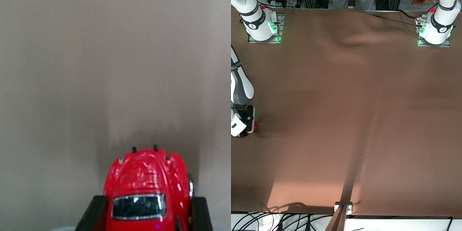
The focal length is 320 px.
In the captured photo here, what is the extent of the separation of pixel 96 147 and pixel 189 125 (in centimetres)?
5.4

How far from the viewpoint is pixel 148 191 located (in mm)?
141

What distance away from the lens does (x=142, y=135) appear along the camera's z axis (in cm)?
17.6

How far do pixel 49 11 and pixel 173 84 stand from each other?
7.7 centimetres

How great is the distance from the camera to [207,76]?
6.39 inches

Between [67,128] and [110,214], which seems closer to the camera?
[110,214]

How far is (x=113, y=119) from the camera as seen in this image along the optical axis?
0.582ft

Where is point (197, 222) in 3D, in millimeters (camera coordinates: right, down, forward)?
(34, 45, 130)

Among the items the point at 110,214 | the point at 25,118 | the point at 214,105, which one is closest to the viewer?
the point at 110,214

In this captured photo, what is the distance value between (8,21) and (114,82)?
0.215 feet

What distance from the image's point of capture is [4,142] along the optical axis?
19.3 cm

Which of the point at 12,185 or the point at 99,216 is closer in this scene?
the point at 99,216

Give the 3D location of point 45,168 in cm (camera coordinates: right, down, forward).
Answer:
(-3.9, 3.0, 19.1)

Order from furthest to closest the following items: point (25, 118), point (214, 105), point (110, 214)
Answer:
point (25, 118)
point (214, 105)
point (110, 214)

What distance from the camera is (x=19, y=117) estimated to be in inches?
7.41

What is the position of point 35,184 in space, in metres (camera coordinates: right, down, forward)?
(-0.045, 0.039, 0.193)

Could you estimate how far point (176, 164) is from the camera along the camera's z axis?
14.9 cm

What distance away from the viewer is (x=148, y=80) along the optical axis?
169 millimetres

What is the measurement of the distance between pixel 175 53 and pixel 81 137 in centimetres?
7.0

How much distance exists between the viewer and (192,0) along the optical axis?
0.16 meters

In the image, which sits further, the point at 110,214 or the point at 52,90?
the point at 52,90

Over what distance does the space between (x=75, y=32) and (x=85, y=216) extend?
9.4 centimetres

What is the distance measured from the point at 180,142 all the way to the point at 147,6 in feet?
0.25
